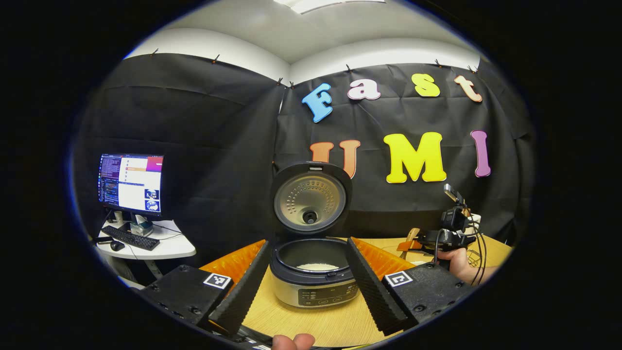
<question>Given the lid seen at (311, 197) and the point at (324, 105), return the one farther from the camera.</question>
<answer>The point at (324, 105) is further away.</answer>
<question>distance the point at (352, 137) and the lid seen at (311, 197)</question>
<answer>It's about 59.6 cm.</answer>
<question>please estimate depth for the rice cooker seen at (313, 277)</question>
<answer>That's 21.7 cm.</answer>
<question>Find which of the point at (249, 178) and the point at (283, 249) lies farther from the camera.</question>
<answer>Farther: the point at (249, 178)</answer>
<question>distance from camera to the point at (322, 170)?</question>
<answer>Close to 35.9 cm.</answer>
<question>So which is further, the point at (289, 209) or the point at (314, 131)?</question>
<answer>That's the point at (314, 131).</answer>
